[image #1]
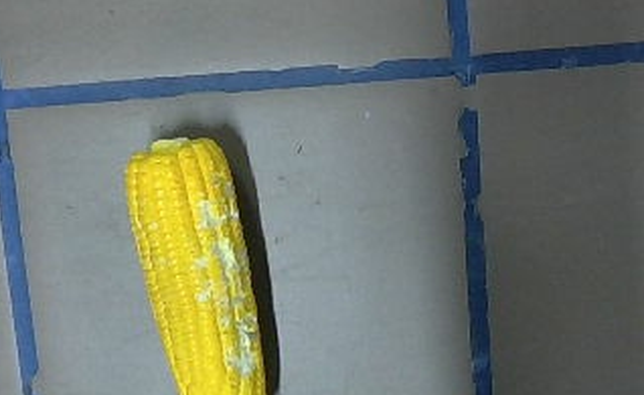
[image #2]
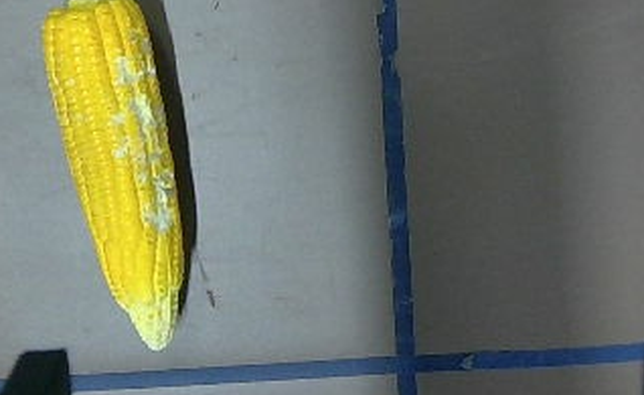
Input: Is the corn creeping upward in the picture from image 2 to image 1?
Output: No.
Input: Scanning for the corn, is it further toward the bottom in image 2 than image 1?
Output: No.
